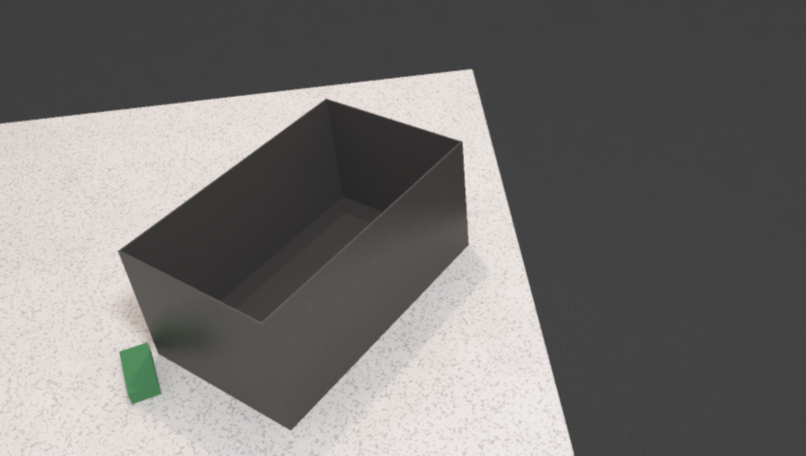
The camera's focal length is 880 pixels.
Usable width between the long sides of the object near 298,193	18.7cm
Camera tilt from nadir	51°
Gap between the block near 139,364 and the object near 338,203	0.6cm
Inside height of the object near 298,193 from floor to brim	14.4cm
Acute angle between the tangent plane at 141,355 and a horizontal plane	0°
